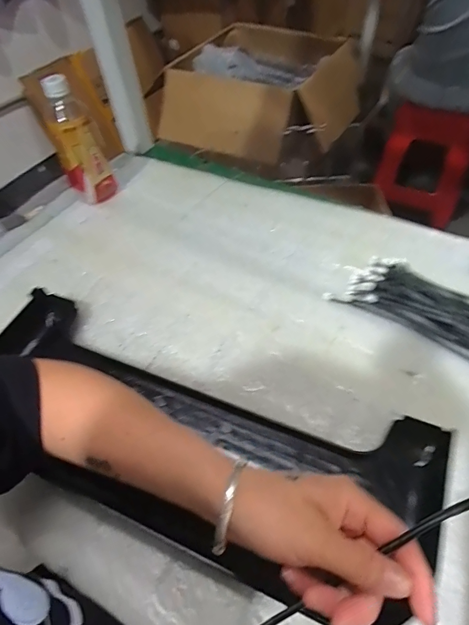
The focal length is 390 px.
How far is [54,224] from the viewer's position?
2.048 ft

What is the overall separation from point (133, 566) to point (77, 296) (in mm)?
335

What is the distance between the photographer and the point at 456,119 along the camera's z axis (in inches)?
53.66

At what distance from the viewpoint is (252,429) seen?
404mm

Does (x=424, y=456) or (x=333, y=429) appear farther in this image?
(x=333, y=429)

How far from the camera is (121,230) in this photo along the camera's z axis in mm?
609

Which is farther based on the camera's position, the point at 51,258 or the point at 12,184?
the point at 12,184

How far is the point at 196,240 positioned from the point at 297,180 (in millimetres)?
770

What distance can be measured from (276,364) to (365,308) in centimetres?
13.6

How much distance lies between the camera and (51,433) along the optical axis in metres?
0.288

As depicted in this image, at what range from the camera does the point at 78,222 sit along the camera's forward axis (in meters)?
0.631

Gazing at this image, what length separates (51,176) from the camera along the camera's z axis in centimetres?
191.8

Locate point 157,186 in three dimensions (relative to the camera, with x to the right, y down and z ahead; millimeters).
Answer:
(-130, -213, 655)

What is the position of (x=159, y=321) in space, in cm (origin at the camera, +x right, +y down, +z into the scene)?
(-9.7, 1.2, 50.1)

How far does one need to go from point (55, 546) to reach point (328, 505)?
0.278 m

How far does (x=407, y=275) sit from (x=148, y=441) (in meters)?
0.388

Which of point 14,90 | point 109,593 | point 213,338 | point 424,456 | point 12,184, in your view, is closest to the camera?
point 109,593

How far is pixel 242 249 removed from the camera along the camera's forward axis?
0.555 m

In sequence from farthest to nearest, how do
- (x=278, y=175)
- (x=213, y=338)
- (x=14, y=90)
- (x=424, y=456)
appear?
(x=14, y=90) → (x=278, y=175) → (x=213, y=338) → (x=424, y=456)

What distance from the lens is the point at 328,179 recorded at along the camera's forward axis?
119.4 centimetres

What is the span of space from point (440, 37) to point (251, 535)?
154.7 cm

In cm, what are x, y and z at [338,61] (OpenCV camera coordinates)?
(39.9, -96.9, 149.1)

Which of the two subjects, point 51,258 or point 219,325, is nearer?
point 219,325
